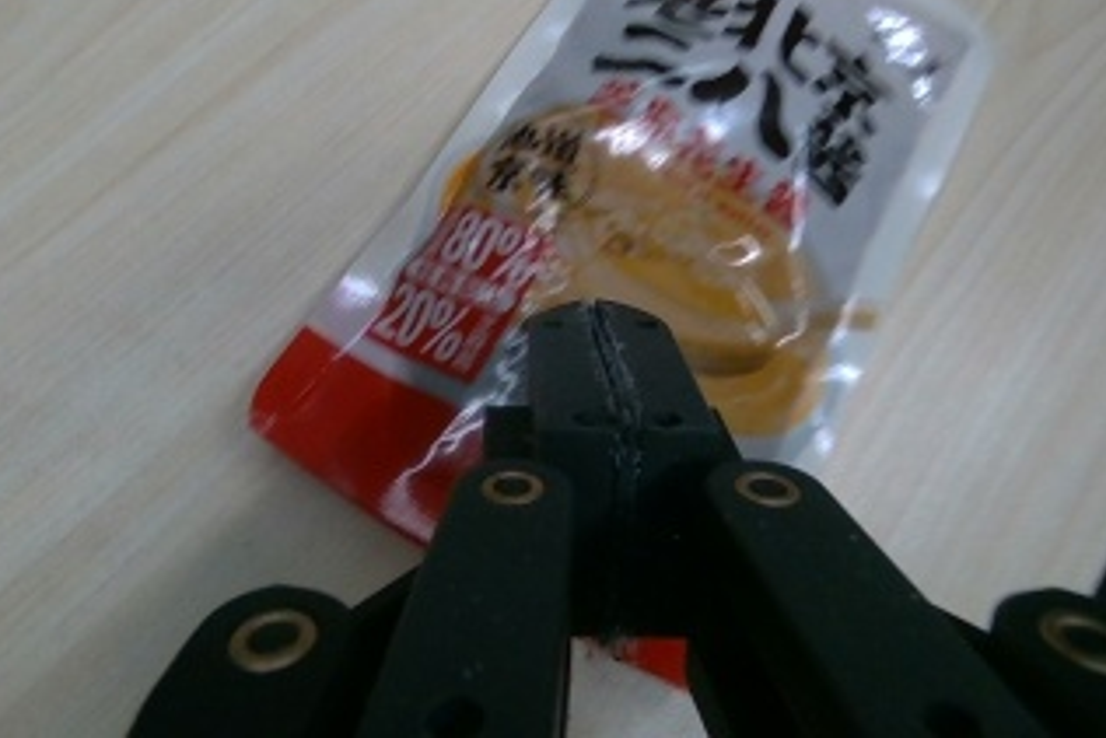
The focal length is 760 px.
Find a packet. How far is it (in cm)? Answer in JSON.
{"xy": [687, 169], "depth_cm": 13.9}
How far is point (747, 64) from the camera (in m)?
0.150
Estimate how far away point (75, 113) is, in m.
0.148
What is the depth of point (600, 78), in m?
0.149
